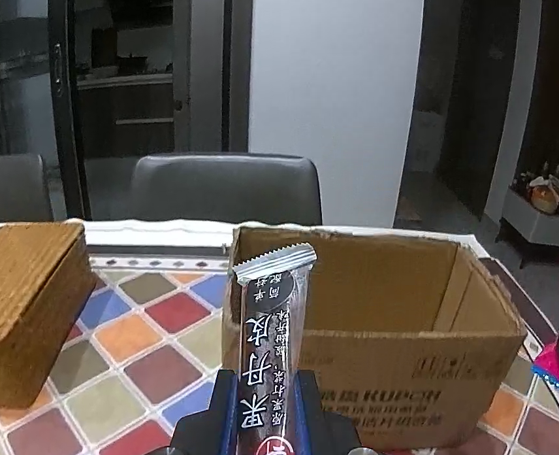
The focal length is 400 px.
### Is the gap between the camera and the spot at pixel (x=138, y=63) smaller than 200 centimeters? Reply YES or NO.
NO

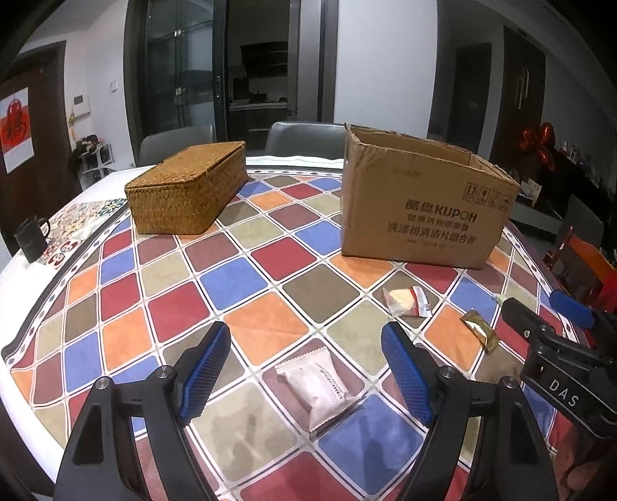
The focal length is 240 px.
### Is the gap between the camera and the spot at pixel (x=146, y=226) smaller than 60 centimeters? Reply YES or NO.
YES

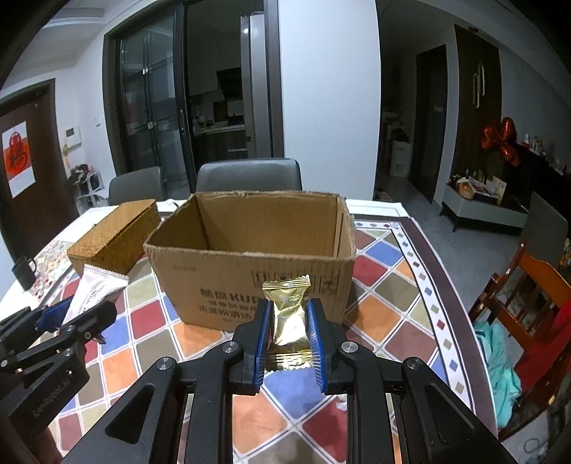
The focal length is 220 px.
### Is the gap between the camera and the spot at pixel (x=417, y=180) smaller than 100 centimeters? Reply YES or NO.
NO

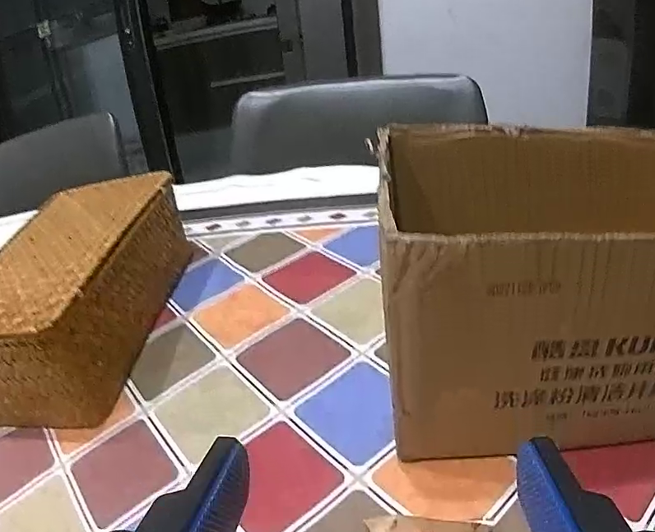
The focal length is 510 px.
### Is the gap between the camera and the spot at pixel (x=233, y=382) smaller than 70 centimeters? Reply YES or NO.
YES

